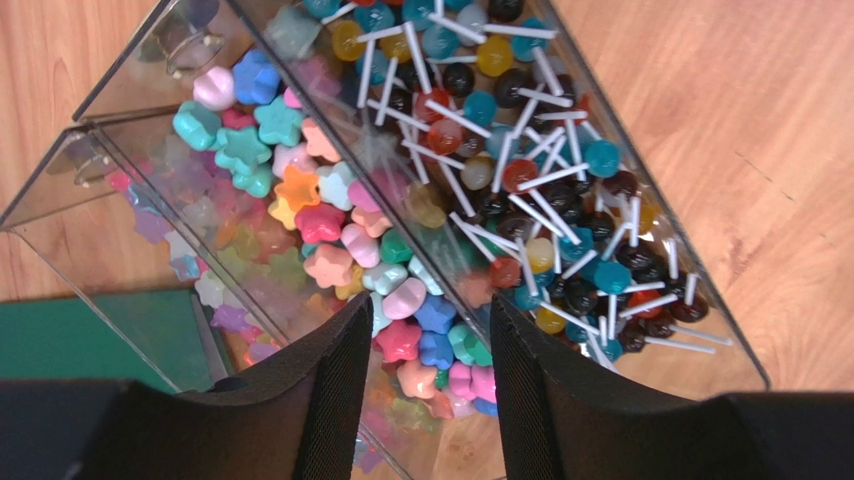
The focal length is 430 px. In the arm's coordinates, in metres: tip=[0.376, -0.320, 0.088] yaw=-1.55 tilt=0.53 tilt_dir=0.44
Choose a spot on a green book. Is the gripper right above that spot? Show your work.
Green book: at (61, 344)
Going straight down, the gripper lands at: (443, 273)
Offset right in the image ≈ -0.277 m
Offset up in the image ≈ -0.106 m
Image right, in the arm's axes = (cos(yaw), sin(yaw)) = (cos(-1.55), sin(-1.55)) = (0.021, -1.000)
Image up, in the arm's axes = (-sin(yaw), cos(yaw)) = (1.000, 0.021)
Move = offset right × image right + offset up × image up = -0.277 × (0.021, -1.000) + (-0.106) × (1.000, 0.021) = (-0.112, 0.275) m
New position = tip + move = (0.376, -0.320) + (-0.112, 0.275) = (0.264, -0.045) m
Distance to move = √((-0.112)² + 0.275²) = 0.297 m
Lined up (within 0.02 m)? 0.297 ≥ 0.02, so no
